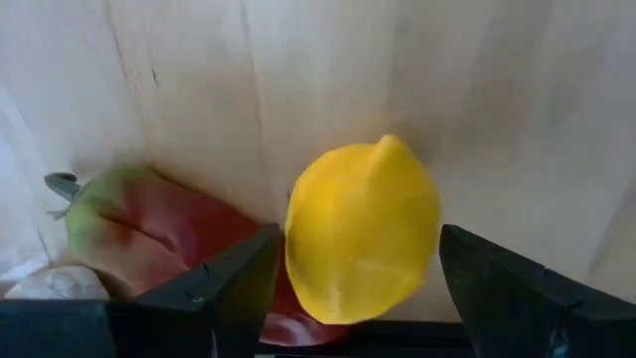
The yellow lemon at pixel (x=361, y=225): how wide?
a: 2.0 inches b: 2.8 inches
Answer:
a
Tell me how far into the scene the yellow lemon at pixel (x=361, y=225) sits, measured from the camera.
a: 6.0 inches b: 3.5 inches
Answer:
b
